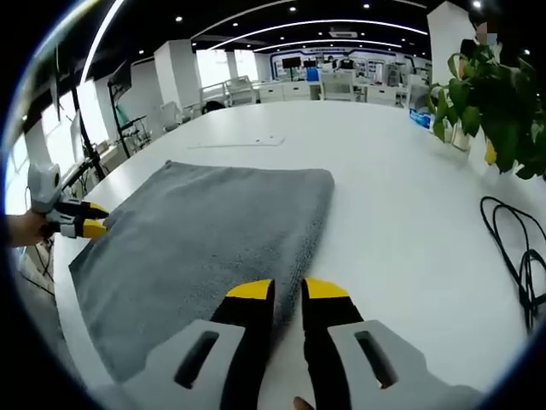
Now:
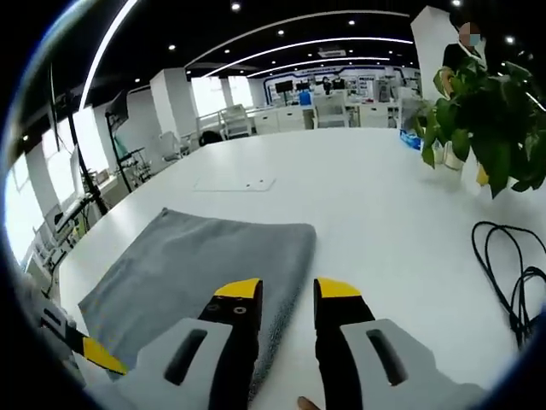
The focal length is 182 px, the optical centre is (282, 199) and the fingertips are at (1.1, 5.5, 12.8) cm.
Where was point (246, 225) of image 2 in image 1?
[256, 171]
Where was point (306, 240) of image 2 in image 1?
[323, 183]
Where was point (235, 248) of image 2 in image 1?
[245, 192]
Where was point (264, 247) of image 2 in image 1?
[277, 190]
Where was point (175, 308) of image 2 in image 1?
[176, 258]
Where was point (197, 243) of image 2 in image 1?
[203, 190]
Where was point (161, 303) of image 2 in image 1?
[161, 253]
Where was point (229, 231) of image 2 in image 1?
[238, 177]
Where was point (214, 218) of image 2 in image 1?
[222, 166]
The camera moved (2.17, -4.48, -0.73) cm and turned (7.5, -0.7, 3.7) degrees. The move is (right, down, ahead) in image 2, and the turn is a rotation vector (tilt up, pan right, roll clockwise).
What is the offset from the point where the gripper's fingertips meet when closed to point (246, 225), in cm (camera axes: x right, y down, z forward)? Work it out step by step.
Match in image 1: (256, 171)
Lens distortion: small
Without the rotation = (256, 171) rotated by (-7.5, 0.7, -3.7) degrees = (258, 197)
Parallax in y = 197 - 225 = -28 px
Pixels from centre = 197 - 199 = -2 px
Depth = (focal length · move down - pixels from centre · move ahead) / parallax = (182 · (-4.48) - (-2) · (-0.73)) / (-28) = (-815.36 - 1.46) / (-28) = -816.82 / (-28) = 29.2 cm
Right of the camera ≈ -5.9 cm
Down from the camera ≈ 4.2 cm
From the fingertips = (right, down, depth) - fingertips = (-5.9, 4.2, 29.2) - (1.1, 5.5, 12.8) = (-7.0, -1.3, 16.4) cm
Between the fingers? no
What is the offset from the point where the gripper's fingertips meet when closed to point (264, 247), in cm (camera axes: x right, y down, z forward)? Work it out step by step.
Match in image 1: (277, 190)
Lens distortion: small
Without the rotation = (277, 190) rotated by (-7.5, 0.7, -3.7) degrees = (279, 214)
Parallax in y = 214 - 247 = -33 px
Pixels from centre = 214 - 199 = 15 px
Depth = (focal length · move down - pixels from centre · move ahead) / parallax = (182 · (-4.48) - 15 · (-0.73)) / (-33) = (-815.36 - (-10.95)) / (-33) = -804.41 / (-33) = 24.4 cm
Right of the camera ≈ -2.6 cm
Down from the camera ≈ 6.6 cm
From the fingertips = (right, down, depth) - fingertips = (-2.6, 6.6, 24.4) - (1.1, 5.5, 12.8) = (-3.7, 1.1, 11.6) cm
Between the fingers? no
